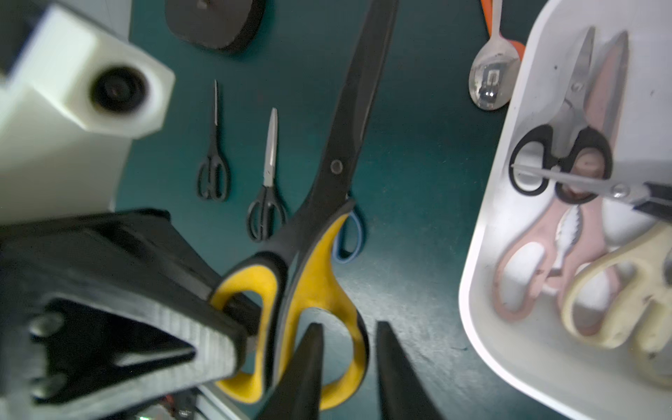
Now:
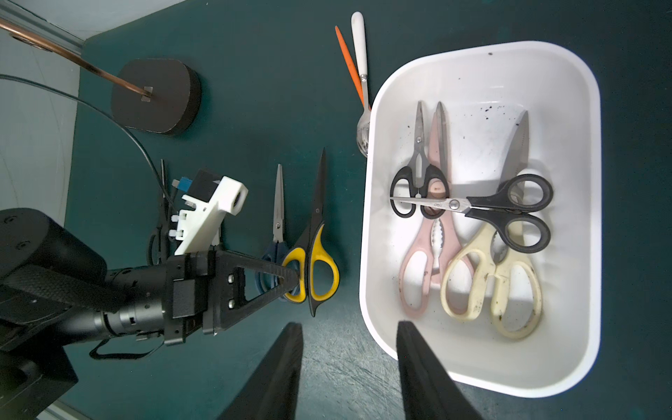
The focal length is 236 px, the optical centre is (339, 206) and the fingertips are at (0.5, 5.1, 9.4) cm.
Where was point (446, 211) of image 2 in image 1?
[598, 198]
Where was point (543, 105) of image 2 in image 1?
out of view
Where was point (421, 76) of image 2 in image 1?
out of view
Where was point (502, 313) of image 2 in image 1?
[657, 351]
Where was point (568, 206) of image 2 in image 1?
out of view
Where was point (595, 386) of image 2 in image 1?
out of view
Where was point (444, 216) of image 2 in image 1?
[591, 203]
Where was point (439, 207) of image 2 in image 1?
[587, 190]
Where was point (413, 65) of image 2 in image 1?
out of view
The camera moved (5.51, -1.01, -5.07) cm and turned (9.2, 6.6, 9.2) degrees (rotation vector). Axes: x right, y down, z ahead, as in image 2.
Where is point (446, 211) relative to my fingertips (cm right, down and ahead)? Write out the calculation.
Match in image 1: (598, 198)
Lens distortion: small
With the camera's turn undone = (598, 198) rotated by (-9.2, -6.6, -9.2) degrees = (542, 200)
Shift in x = 542 - 446 = 96 px
Pixels from centre = 542 - 339 = 203 px
Depth = (focal length × move right - pixels from centre × move ahead) / shift = (236 × 5.51 - 203 × (-5.07)) / 96 = (1300.36 - (-1029.21)) / 96 = 2329.57 / 96 = 24.3 cm
Right of the camera = (x - centre x) × depth / focal length = (446 - 339) × 24.3 / 236 = 11.0 cm
Down from the camera = (y - centre y) × depth / focal length = (211 - 206) × 24.3 / 236 = 0.5 cm
Offset = (right, down, depth) - fingertips = (11.0, 0.5, 24.3) - (0.5, 5.1, 9.4) = (10.5, -4.6, 14.9) cm
Between the fingers? no
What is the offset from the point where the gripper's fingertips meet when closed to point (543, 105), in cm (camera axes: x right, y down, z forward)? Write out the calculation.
Match in image 1: out of view, so can't triangulate
Depth ≈ 21.8 cm
Right of the camera ≈ 18.9 cm
Down from the camera ≈ -8.7 cm
Offset = (right, down, depth) - fingertips = (18.9, -8.7, 21.8) - (0.5, 5.1, 9.4) = (18.4, -13.8, 12.4) cm
Between the fingers? no
